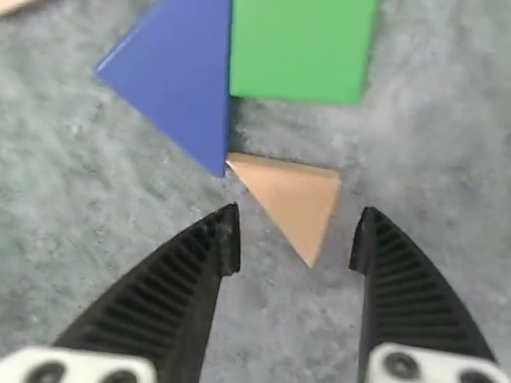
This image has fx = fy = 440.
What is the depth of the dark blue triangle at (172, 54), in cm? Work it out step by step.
Physical size ≈ 3.0 cm
Opposite edges: (109, 53), (229, 56)
Size in pixels = sqrt((229 - 109)^2 + (56 - 53)^2) = 120 px
Distance = focal length * physical size / size in pixels = 440 * 3.0 / 120 = 11.0 cm
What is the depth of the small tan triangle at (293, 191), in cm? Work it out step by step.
Physical size ≈ 2.2 cm
Opposite edges: (266, 213), (322, 169)
Size in pixels = sqrt((322 - 266)^2 + (213 - 169)^2) = 71 px
Distance = focal length * physical size / size in pixels = 440 * 2.2 / 71 = 13.6 cm
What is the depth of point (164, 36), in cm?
11.1
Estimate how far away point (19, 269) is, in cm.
14.9
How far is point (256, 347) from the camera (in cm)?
16.6
